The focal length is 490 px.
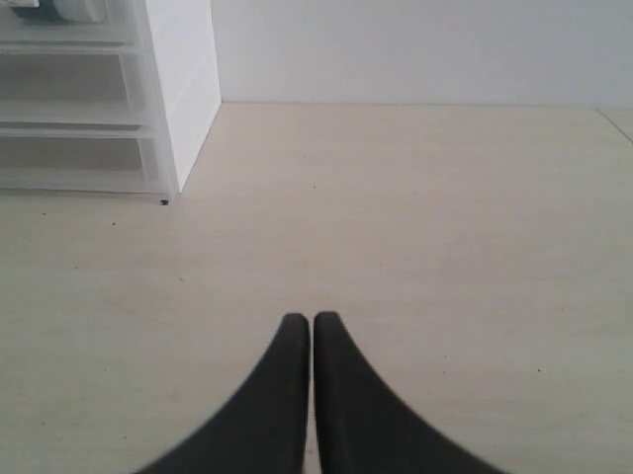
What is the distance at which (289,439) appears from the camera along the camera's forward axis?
0.067 meters

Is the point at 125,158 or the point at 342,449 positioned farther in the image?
the point at 125,158

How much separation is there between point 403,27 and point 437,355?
0.435 m

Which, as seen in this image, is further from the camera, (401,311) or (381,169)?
(381,169)

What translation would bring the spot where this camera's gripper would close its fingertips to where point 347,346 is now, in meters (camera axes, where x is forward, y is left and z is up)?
(-0.022, -0.007, 0.006)

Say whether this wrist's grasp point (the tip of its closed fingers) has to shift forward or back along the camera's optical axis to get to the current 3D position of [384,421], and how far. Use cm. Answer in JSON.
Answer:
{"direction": "back", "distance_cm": 4.8}

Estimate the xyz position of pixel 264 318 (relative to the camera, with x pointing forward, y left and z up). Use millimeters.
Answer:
(352, 36, -74)

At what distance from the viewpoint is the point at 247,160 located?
0.545 metres

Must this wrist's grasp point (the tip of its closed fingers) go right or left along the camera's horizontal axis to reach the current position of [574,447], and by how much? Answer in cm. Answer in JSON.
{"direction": "right", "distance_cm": 14.5}

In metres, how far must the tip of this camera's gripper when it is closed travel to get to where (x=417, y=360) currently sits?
0.223

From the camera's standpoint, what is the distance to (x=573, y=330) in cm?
34.5

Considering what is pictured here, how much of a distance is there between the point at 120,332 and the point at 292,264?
13.8 cm

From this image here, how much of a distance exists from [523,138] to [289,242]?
342mm

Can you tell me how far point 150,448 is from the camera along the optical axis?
273 mm

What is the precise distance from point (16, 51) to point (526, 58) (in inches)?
22.31

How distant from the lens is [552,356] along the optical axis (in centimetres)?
32.7

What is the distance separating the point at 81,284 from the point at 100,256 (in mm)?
34

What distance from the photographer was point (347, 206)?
0.471 meters

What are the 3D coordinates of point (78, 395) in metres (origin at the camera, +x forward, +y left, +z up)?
(0.301, 0.144, -0.110)

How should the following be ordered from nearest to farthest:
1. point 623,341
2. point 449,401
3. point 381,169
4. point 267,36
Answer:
point 449,401 → point 623,341 → point 381,169 → point 267,36

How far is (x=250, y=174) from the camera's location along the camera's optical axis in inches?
20.51

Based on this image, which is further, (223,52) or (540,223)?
(223,52)

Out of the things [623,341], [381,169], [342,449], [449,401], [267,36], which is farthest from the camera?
[267,36]

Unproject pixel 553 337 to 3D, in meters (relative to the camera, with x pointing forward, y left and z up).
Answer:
(0.340, -0.165, -0.084)

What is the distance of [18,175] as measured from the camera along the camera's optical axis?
0.474 meters

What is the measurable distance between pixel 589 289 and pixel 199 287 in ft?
0.989

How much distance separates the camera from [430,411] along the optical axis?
0.959 feet
